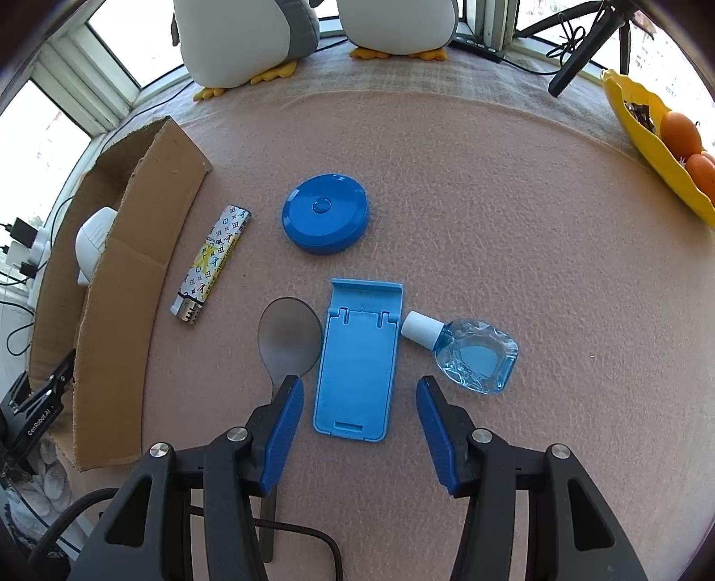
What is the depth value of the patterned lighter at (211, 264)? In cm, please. 15.1 centimetres
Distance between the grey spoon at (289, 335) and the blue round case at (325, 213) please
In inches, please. 2.6 inches
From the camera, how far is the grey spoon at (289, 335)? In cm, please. 13.7 centimetres
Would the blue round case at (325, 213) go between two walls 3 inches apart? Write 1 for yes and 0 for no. 1
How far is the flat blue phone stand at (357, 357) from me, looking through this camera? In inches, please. 5.1 inches
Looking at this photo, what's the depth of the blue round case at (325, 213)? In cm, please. 14.1 centimetres
